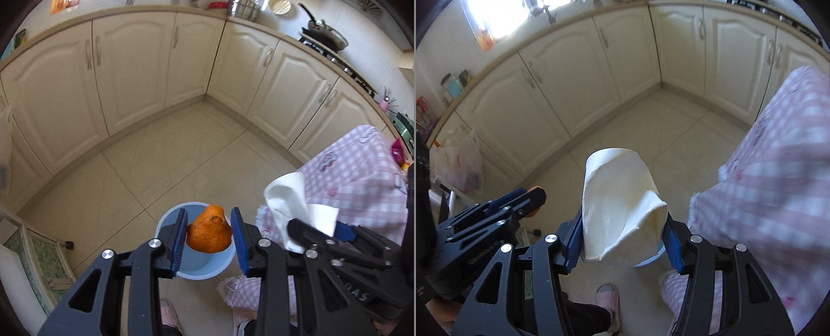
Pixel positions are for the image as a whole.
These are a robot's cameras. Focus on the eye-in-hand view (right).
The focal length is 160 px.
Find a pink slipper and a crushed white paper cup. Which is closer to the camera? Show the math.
Pink slipper: at (607, 297), depth ≈ 51.3 cm
Crushed white paper cup: at (620, 207), depth ≈ 10.0 cm
Depths: 10.0 < 51.3
Answer: crushed white paper cup
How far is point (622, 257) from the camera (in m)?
0.093
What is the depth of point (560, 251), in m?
0.070
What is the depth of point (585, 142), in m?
1.104
